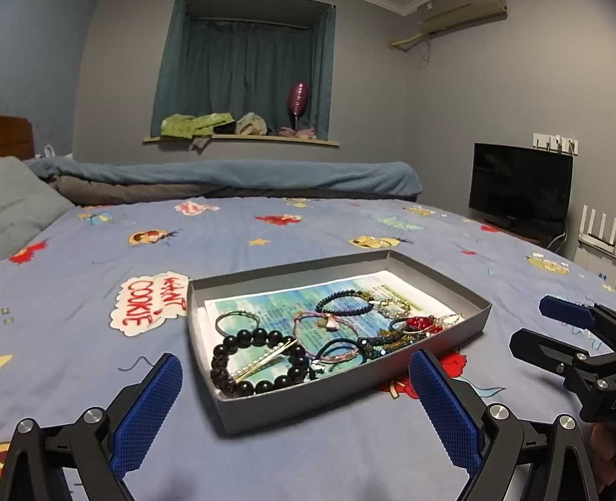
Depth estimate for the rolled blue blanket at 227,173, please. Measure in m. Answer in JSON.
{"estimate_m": 1.07}

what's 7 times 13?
91

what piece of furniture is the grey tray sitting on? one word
bed

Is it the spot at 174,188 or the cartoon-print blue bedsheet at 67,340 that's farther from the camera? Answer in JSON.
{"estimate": "spot at 174,188"}

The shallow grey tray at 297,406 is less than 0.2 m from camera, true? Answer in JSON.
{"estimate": true}

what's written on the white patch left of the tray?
It has red lettering that includes the word COOKIE.

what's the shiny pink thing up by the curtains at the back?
a balloon

